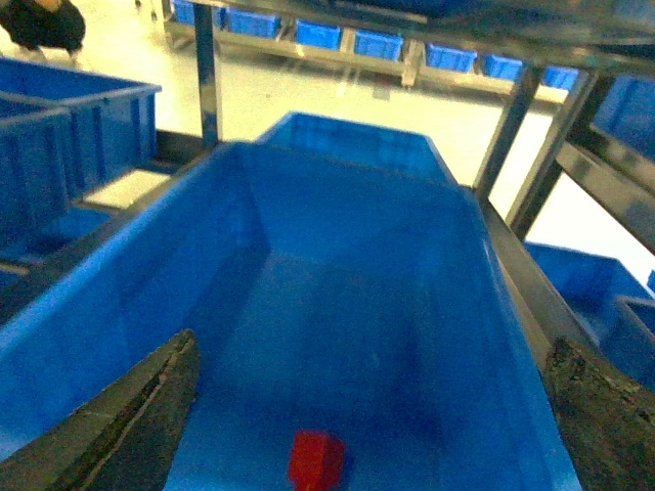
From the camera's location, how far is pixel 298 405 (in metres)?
0.416

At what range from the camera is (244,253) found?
60.5 cm

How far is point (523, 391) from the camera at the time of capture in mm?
258

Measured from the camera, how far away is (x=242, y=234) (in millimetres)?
607

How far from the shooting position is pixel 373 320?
539mm

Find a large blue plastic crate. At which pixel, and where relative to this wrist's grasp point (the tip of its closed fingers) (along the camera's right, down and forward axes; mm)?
(338, 297), offset (0, 33, 467)

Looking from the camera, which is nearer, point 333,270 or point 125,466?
point 125,466

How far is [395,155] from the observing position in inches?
37.06

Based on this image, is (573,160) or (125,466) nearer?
(125,466)

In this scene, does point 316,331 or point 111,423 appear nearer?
point 111,423

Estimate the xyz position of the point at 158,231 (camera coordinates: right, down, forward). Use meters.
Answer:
(-0.155, -0.022, 0.367)

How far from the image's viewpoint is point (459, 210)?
1.707ft

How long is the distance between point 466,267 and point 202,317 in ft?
1.011

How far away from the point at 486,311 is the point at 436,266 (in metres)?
0.222

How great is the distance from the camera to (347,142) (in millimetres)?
942

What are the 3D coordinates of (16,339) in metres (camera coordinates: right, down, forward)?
(-0.175, 0.046, 0.229)

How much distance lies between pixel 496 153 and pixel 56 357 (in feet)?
2.926

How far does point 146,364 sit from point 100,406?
0.49 inches
